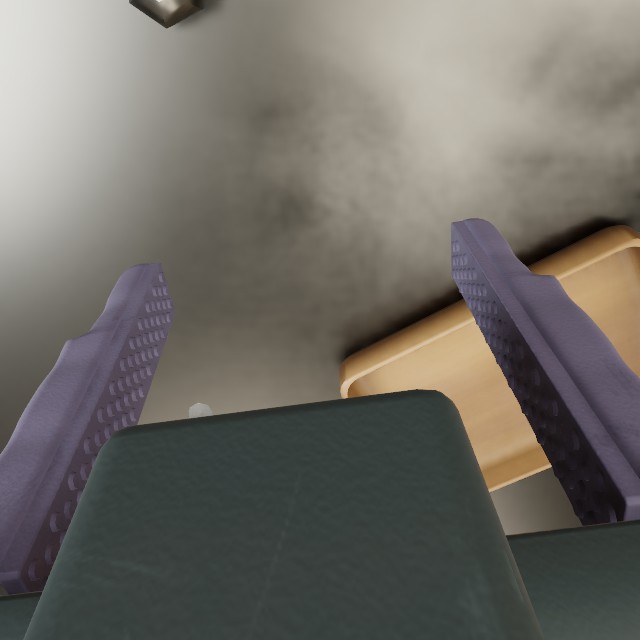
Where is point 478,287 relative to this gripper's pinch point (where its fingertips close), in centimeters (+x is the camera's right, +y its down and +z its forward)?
(4.1, 0.7, -2.9)

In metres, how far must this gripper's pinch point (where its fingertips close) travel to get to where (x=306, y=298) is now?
0.088

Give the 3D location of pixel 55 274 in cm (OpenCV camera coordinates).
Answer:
(-11.1, -1.9, 24.5)

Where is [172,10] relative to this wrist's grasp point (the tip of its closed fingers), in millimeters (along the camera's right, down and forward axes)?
(-43, -82, 16)

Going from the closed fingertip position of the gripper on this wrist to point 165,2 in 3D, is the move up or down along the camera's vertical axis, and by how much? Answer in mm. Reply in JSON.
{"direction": "up", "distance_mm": 83}

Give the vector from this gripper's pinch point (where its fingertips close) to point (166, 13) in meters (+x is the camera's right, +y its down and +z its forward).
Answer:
(-0.045, -0.081, 0.016)

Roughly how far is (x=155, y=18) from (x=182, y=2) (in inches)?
0.45

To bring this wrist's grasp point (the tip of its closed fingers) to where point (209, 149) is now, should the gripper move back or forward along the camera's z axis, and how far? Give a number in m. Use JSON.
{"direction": "forward", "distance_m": 0.054}

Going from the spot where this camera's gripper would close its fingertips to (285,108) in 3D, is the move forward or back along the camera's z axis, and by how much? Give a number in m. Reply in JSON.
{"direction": "forward", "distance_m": 0.047}

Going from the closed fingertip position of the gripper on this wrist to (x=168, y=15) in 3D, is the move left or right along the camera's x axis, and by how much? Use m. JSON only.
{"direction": "left", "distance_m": 0.045}

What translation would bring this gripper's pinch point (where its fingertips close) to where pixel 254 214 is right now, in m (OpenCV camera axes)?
(-0.023, -0.028, 0.068)

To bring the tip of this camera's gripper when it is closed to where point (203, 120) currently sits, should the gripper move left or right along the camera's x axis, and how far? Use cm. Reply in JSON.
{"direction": "left", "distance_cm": 4.0}

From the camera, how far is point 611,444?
0.085m

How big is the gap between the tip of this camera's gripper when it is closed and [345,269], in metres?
0.083

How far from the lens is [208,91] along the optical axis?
21.1 cm

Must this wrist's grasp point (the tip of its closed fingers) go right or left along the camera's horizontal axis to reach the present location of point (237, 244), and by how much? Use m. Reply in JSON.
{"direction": "left", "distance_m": 0.031}

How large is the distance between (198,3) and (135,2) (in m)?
0.019

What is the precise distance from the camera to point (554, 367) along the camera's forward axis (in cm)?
10.2

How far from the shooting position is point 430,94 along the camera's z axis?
21.5 centimetres
